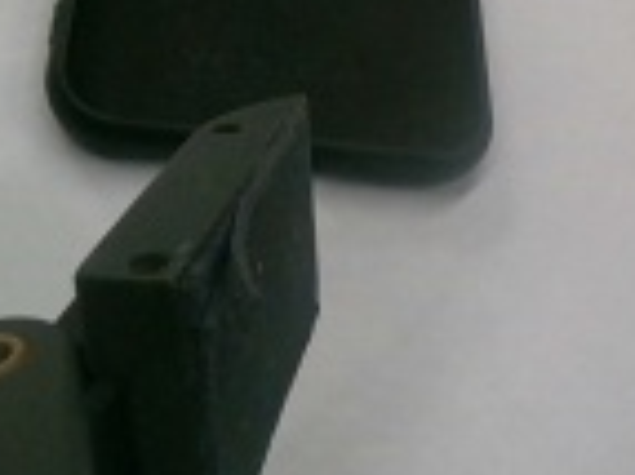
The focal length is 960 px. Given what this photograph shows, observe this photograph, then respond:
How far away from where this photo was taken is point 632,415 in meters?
0.168

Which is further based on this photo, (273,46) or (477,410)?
(273,46)

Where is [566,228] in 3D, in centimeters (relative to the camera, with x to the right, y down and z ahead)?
(4.9, -0.2, 18.3)

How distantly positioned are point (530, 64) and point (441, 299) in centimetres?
6.1

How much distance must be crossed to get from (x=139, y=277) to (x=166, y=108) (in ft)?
0.351

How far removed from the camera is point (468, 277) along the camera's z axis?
0.574 feet

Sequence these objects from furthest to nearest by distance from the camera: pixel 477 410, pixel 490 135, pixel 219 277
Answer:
pixel 490 135
pixel 477 410
pixel 219 277

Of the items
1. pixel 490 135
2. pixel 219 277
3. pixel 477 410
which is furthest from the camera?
pixel 490 135

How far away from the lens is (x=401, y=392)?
16.3 cm

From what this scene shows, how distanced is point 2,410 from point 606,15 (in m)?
0.178

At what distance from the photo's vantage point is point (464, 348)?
0.169 metres

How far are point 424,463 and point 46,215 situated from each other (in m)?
0.073

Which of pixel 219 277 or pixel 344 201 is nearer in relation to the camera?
pixel 219 277

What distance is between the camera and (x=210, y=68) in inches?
7.15

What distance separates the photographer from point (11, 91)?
17.6cm

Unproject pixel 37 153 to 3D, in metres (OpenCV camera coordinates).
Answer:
(-0.046, -0.015, 0.171)

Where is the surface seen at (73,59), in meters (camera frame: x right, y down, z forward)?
(-0.042, -0.032, 0.178)

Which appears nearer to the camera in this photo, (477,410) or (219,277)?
(219,277)

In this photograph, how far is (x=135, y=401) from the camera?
3.02 inches

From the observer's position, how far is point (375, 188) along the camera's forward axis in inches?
7.08

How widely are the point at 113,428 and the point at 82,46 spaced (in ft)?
0.388

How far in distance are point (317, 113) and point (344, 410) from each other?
0.181ft

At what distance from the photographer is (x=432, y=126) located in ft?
0.604
